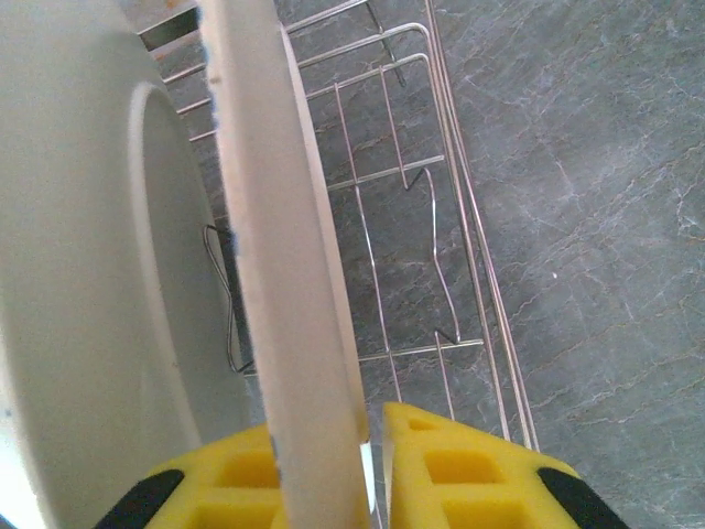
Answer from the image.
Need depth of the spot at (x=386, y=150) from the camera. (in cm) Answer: The spot at (x=386, y=150) sits about 29 centimeters away.
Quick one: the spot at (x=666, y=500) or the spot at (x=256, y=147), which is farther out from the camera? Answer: The spot at (x=666, y=500) sits farther back.
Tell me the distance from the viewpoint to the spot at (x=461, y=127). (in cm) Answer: Approximately 27 centimeters.
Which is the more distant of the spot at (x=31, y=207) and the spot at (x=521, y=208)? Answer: the spot at (x=521, y=208)
